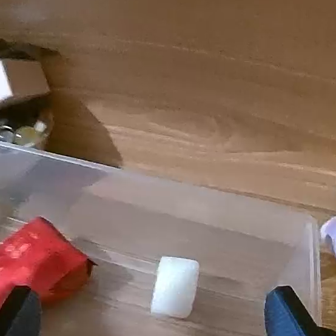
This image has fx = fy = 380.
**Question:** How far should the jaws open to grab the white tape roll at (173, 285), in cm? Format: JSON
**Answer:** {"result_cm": 2.7}

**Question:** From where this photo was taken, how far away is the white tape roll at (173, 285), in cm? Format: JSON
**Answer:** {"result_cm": 22.9}

